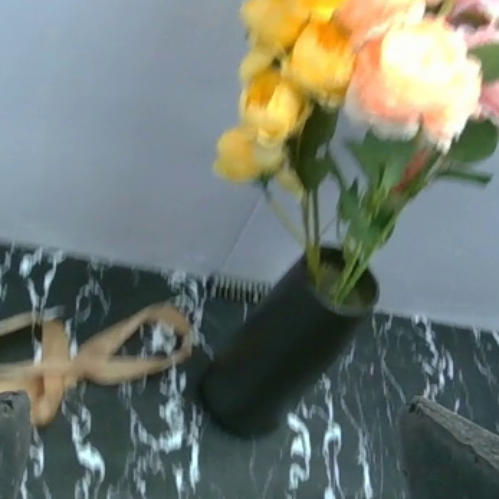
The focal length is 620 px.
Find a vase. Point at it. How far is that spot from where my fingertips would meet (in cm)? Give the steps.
Where the fingertips would meet: pixel (211, 406), depth: about 14.9 cm
Vase: pixel (289, 341), depth: about 51.7 cm
Forward = object depth - fingertip depth = 51.7 - 14.9 = 36.8 cm
Right of the fingertips: about 5.9 cm
Down from the fingertips: about -1.0 cm
Straight-line distance = sqrt(forward^2 + right^2 + down^2) = sqrt(36.8^2 + 5.9^2 + (-1.0)^2) = 37.3 cm
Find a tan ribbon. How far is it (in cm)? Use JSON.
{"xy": [43, 377], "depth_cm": 58.5}
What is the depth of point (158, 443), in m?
0.606
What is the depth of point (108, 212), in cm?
64.5
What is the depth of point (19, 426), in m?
0.145
